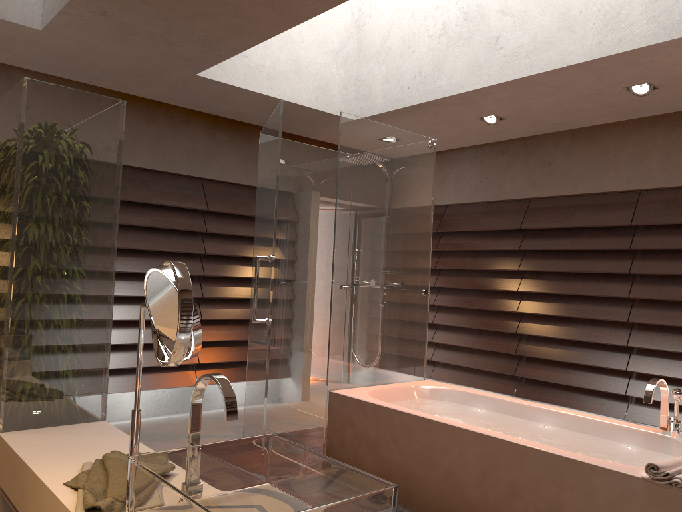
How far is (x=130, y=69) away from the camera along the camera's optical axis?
3950 millimetres

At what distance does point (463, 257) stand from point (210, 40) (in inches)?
136

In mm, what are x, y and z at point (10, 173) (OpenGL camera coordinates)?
(-1156, 290, -2064)

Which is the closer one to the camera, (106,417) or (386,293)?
(386,293)

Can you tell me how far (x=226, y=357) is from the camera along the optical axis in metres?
5.28

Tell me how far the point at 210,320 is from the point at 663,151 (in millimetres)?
3960

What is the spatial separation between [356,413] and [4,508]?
1845 mm

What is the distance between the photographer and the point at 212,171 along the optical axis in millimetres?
5243

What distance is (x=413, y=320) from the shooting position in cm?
406

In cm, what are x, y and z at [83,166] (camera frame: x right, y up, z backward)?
(-93, 32, -214)

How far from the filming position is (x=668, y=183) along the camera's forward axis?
178 inches

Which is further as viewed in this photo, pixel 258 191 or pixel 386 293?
pixel 258 191

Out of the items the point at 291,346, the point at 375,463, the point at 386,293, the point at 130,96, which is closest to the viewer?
the point at 375,463

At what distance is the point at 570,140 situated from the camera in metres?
5.14

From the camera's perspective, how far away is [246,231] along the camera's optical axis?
5.41 meters

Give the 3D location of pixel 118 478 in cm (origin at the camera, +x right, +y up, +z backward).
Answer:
(-56, -56, -148)

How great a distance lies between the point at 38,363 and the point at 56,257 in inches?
14.6

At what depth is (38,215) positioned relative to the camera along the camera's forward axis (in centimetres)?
204

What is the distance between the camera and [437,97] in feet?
13.9

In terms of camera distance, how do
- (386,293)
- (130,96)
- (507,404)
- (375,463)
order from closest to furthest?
1. (375,463)
2. (507,404)
3. (386,293)
4. (130,96)

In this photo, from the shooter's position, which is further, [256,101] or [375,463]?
[256,101]

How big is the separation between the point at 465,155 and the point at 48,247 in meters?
4.65

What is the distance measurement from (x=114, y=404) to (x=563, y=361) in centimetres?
373
